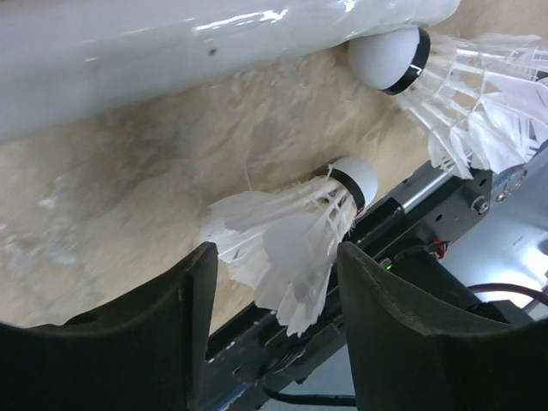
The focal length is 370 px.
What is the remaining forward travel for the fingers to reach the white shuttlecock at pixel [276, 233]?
9 millimeters
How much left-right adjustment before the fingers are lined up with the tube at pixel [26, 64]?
left by 48 millimeters
